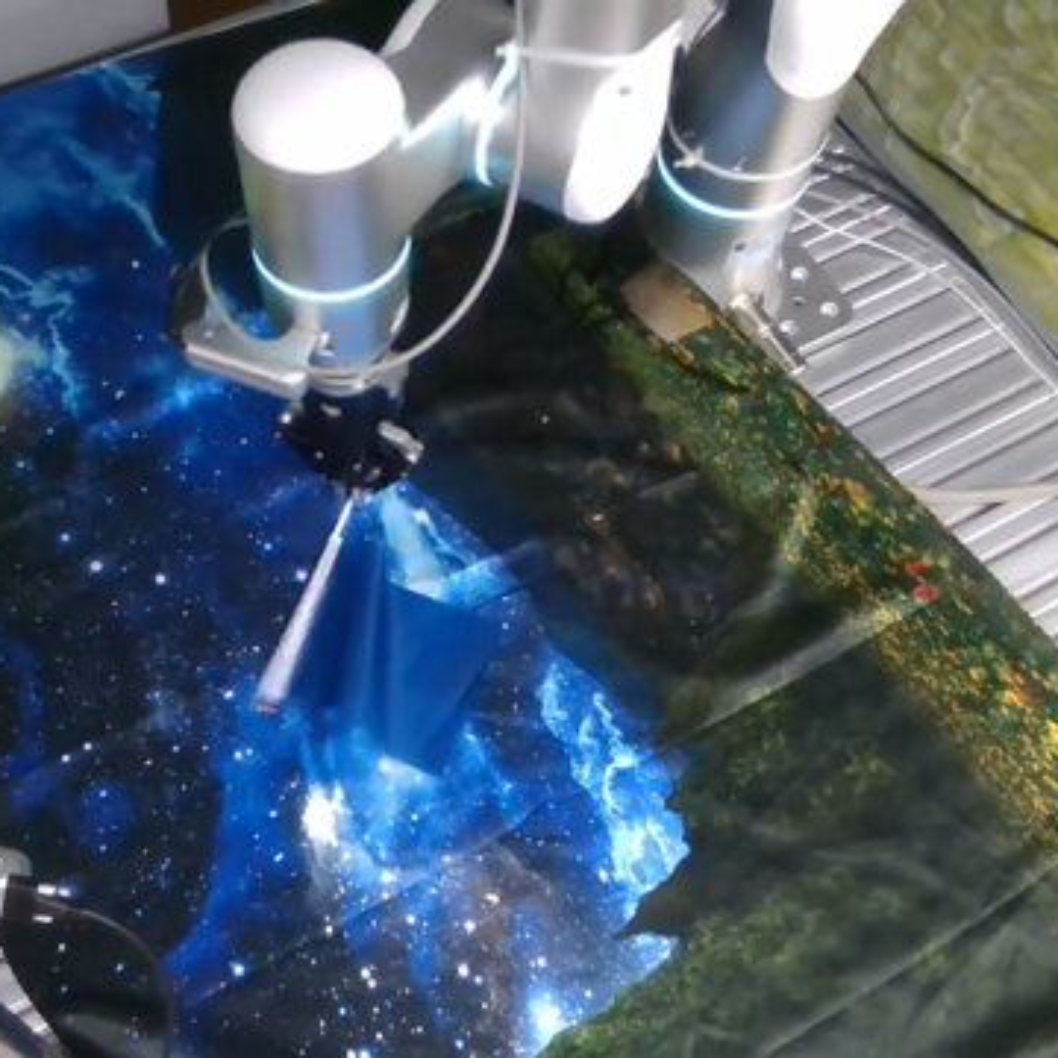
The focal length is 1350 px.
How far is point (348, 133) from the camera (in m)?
0.713
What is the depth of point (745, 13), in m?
0.925
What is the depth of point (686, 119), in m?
1.033
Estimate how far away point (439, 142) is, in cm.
77.8
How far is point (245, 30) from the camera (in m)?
0.729
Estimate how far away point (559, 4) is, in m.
0.731
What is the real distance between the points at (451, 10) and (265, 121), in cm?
16.4
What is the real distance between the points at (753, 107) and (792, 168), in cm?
7.9
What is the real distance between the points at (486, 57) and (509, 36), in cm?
2.4
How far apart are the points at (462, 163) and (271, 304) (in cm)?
15.1
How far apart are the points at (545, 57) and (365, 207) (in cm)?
13.0
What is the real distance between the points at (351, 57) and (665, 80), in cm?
18.7
